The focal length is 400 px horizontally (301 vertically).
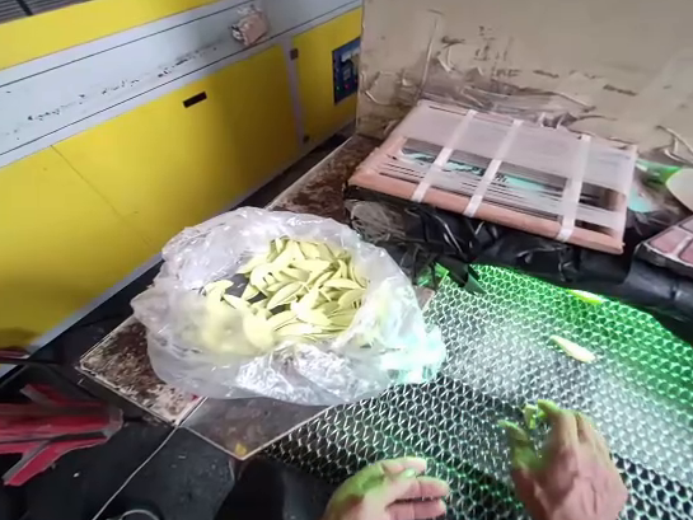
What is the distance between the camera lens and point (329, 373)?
404 mm

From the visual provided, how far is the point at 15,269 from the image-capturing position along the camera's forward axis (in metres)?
0.99

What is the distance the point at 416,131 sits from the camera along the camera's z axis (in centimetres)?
49.6

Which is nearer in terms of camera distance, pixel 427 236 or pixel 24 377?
pixel 427 236

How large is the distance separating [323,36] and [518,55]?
3.610ft

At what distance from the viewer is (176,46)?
2.952ft

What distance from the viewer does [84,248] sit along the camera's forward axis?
3.572 feet

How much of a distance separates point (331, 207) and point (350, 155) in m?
0.17

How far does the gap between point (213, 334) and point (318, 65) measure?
1.40 metres

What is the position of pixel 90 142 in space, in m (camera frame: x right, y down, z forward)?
(-0.589, -0.364, 0.907)

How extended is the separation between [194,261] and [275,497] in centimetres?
69.2

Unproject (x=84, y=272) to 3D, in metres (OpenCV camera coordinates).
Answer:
(-0.711, 0.036, 1.130)

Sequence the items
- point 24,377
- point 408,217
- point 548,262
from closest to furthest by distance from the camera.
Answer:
point 548,262 < point 408,217 < point 24,377

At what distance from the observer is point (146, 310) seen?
1.479 feet

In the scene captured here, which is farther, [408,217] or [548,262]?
[408,217]

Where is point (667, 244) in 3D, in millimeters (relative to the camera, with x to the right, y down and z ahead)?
(328, -23, 396)

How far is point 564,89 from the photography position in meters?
0.47

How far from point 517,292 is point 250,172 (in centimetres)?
119.0

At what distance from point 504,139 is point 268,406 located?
1.652ft

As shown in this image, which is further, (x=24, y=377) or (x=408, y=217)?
(x=24, y=377)

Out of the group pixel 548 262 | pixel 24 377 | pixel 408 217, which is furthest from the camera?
pixel 24 377

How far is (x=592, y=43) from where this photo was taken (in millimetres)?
405

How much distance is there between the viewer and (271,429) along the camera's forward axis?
45.2 cm
